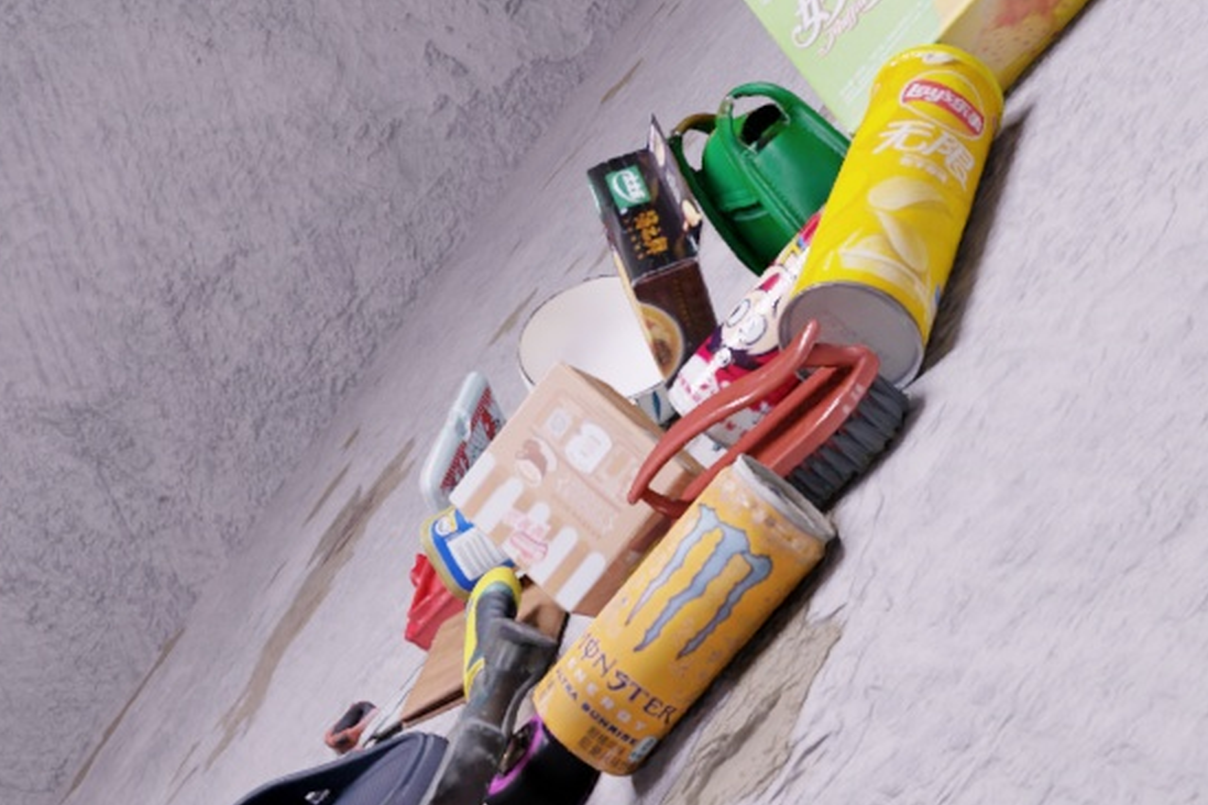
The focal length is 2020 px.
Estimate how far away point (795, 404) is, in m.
0.900
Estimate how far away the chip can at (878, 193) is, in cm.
99.7
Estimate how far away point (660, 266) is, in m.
1.175
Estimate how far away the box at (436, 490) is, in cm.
147.2
